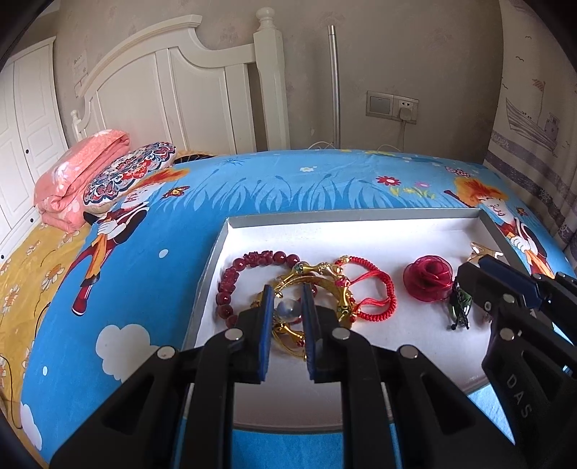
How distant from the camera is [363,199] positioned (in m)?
0.267

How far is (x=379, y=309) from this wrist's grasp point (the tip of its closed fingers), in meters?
0.074

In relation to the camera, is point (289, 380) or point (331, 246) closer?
point (289, 380)

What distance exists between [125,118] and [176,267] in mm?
1096

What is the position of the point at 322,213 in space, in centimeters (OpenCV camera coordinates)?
(3.2, -2.2, 20.1)

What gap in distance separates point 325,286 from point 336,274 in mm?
14

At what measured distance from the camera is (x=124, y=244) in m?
0.237

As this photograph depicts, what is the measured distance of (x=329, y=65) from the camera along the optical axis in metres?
0.537

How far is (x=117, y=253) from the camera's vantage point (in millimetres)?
225

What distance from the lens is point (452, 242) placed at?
0.191m

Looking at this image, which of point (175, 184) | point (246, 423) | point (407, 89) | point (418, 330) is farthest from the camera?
point (407, 89)

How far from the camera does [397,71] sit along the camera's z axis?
48.4cm

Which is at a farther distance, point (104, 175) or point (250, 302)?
point (104, 175)

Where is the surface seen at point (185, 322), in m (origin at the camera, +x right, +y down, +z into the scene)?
(-0.082, 0.068, 0.157)

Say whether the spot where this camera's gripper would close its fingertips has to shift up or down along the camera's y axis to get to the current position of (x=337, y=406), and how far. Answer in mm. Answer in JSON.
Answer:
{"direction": "down", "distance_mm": 68}

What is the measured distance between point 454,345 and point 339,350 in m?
0.123

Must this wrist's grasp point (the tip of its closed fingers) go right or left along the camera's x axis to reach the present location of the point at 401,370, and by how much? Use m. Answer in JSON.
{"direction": "right", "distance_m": 0.038}

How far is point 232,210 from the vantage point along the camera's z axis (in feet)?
0.882

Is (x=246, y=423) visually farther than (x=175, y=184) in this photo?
No

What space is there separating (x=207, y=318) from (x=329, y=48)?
67.6 cm

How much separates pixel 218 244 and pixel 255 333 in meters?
0.114

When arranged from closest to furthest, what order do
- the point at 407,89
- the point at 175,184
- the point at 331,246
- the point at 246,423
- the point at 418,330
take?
1. the point at 246,423
2. the point at 418,330
3. the point at 331,246
4. the point at 175,184
5. the point at 407,89

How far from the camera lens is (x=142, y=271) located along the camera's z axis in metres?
0.201

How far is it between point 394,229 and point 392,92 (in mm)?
606

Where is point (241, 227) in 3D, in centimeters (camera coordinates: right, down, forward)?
(-4.4, -1.0, 20.9)

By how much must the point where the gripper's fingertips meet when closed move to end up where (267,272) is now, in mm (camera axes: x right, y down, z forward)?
(-17, -6, 56)

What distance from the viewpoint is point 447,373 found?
10.4cm
